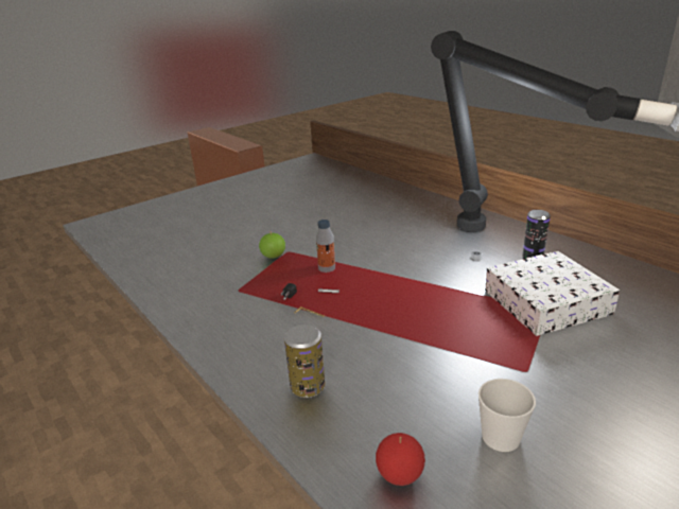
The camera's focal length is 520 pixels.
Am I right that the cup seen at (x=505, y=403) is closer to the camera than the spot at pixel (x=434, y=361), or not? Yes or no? yes
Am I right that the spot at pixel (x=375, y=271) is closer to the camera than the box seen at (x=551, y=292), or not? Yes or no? no
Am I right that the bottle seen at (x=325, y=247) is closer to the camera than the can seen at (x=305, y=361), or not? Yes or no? no
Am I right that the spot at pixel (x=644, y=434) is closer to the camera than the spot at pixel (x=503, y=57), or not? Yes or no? yes
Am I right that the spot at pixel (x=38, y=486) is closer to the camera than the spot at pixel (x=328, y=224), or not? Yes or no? no
